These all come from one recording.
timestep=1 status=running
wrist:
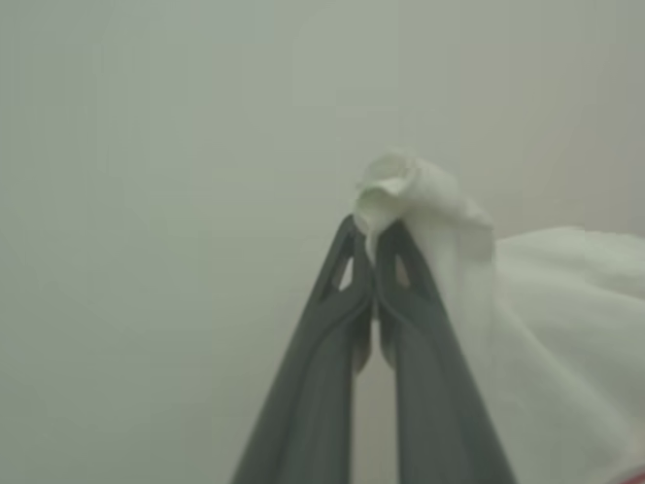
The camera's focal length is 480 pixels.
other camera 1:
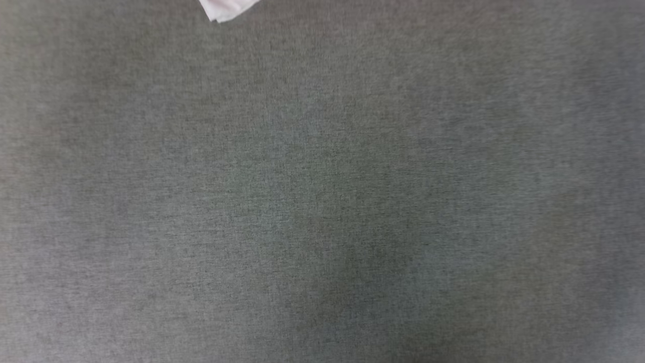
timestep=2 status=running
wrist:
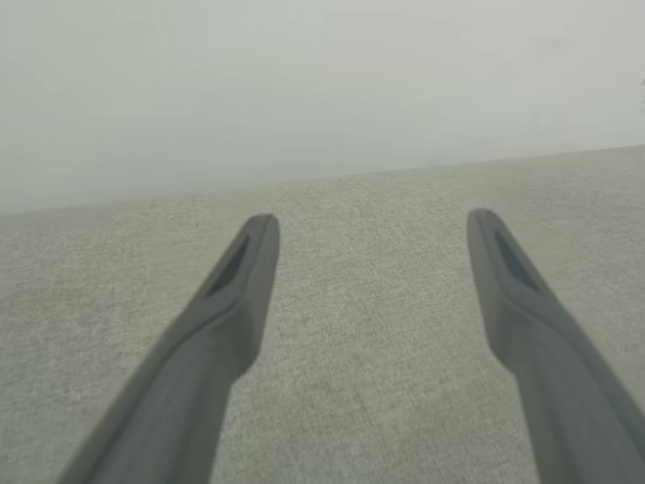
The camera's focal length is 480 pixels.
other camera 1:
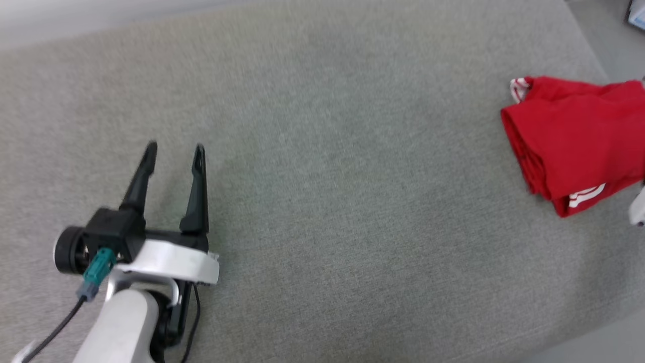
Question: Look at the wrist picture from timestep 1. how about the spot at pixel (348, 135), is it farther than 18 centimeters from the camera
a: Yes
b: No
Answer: a: Yes

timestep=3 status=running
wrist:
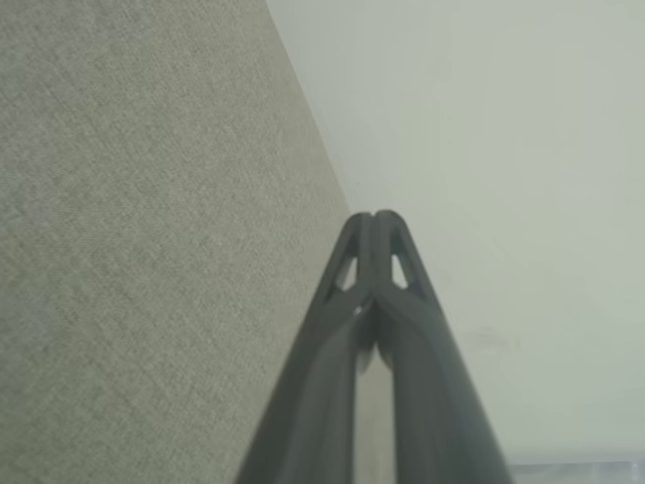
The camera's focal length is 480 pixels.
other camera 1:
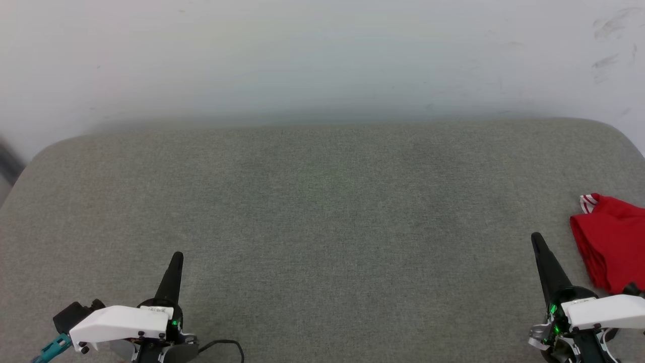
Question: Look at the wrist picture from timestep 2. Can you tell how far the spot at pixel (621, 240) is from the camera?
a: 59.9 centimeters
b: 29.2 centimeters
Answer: b: 29.2 centimeters

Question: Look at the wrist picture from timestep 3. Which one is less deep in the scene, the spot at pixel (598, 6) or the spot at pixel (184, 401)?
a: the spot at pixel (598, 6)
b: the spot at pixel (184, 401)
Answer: b: the spot at pixel (184, 401)

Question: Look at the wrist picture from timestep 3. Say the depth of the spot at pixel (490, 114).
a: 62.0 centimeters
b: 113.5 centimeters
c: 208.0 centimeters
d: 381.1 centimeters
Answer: a: 62.0 centimeters

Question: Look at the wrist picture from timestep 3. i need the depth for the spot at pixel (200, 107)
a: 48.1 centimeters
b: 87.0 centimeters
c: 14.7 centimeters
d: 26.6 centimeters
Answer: d: 26.6 centimeters

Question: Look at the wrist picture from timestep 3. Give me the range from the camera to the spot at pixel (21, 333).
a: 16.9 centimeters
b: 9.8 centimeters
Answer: a: 16.9 centimeters

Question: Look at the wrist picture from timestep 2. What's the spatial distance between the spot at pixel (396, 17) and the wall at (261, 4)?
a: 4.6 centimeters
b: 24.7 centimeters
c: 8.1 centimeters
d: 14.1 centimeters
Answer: d: 14.1 centimeters

